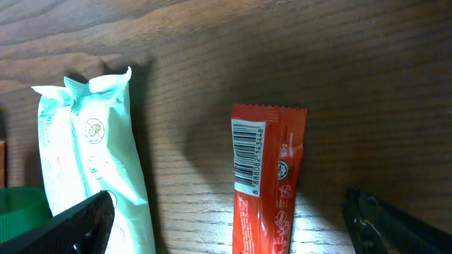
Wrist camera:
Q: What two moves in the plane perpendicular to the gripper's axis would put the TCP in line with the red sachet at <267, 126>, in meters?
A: right: 0.019, then up: 0.029
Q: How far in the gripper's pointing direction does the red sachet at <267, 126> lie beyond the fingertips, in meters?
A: 0.019
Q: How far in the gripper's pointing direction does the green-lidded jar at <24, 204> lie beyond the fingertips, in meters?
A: 0.044
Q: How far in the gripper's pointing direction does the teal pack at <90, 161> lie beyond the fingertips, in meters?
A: 0.027
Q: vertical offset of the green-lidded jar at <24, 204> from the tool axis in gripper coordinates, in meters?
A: down: 0.040
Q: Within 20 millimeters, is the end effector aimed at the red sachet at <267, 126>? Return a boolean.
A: false
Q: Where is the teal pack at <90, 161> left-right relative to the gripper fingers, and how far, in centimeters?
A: left: 6.9
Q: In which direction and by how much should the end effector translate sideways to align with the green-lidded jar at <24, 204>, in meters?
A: left: 0.134
